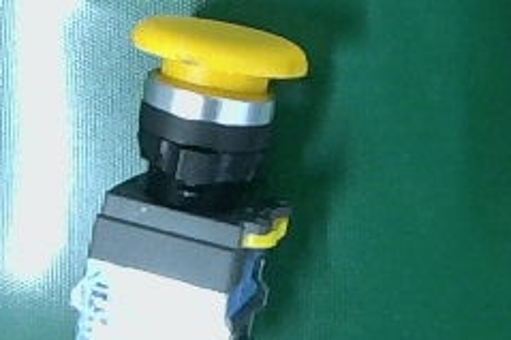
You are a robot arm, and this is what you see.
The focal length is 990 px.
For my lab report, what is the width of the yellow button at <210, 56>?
1.5 cm.

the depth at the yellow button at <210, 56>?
20.9 cm.

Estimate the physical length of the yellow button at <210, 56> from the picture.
3.8 cm.

